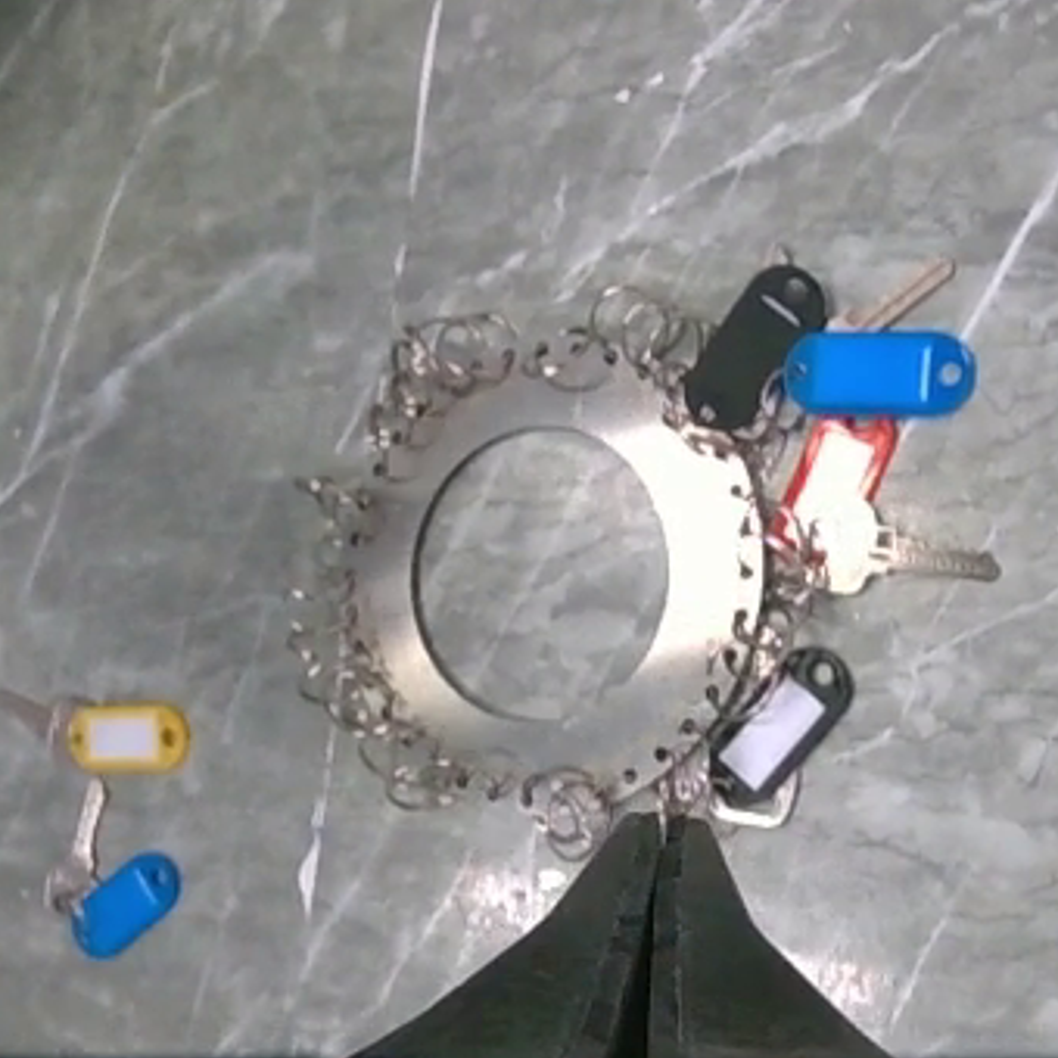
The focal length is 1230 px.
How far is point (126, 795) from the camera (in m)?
0.417
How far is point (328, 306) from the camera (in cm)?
38.8
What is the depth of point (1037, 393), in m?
0.308
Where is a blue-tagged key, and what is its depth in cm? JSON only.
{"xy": [838, 371], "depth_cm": 31.9}
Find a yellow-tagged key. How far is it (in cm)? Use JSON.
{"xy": [110, 739], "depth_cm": 41.5}
